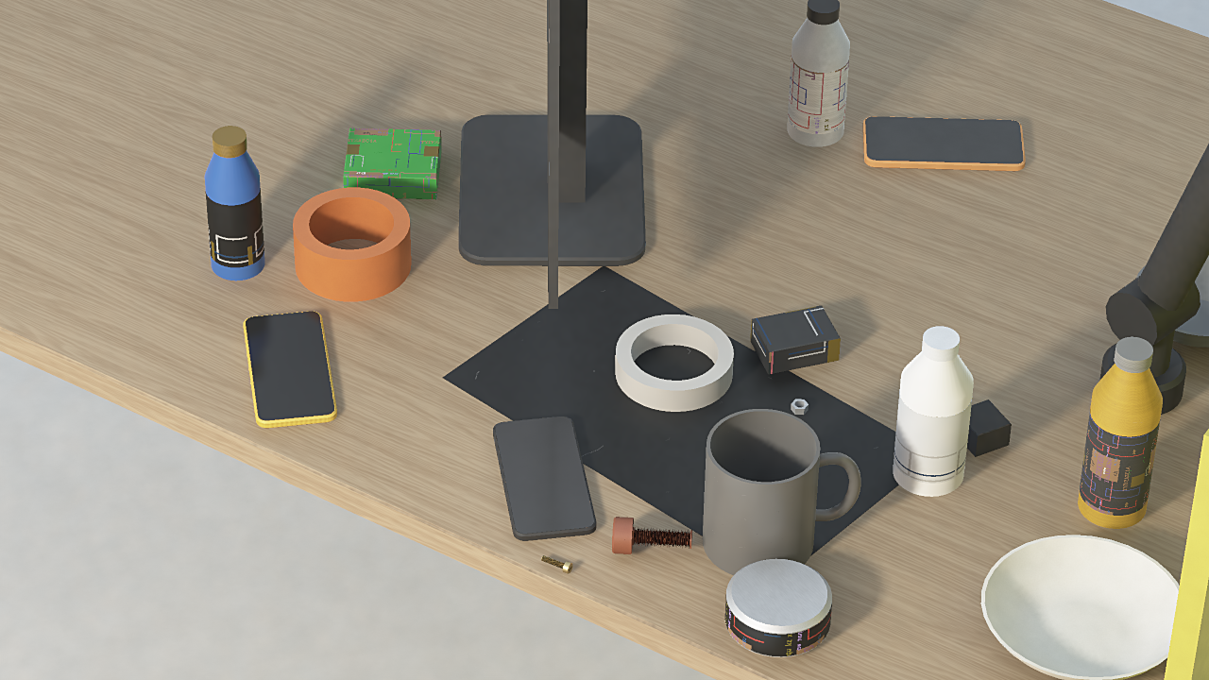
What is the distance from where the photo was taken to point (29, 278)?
125.06 inches

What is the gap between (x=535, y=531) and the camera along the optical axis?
291.9 centimetres

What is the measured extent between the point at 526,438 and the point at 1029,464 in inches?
16.79

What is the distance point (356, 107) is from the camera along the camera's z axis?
338.0 cm

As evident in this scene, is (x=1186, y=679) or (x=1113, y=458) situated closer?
(x=1186, y=679)

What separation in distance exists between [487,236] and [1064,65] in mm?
624

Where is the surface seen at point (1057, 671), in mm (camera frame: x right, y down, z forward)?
(358, 262, 2805)

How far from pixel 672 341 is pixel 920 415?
0.287 m

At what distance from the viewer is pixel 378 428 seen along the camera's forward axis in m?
3.028

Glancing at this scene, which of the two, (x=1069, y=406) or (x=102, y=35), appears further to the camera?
(x=102, y=35)

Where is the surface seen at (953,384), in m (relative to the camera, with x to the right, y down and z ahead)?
(0.286, 0.037, 2.903)

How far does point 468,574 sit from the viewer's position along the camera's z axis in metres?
3.940

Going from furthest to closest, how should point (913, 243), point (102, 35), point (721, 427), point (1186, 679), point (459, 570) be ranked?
1. point (459, 570)
2. point (102, 35)
3. point (913, 243)
4. point (721, 427)
5. point (1186, 679)

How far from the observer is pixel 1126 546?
113.28 inches

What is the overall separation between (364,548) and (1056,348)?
1.104 meters

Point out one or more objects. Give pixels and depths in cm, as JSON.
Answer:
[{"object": "mug", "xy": [766, 489], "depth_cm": 282.6}, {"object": "box", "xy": [794, 339], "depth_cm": 308.2}]

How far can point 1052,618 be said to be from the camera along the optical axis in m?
2.856

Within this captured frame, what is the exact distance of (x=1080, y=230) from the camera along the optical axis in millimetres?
3249
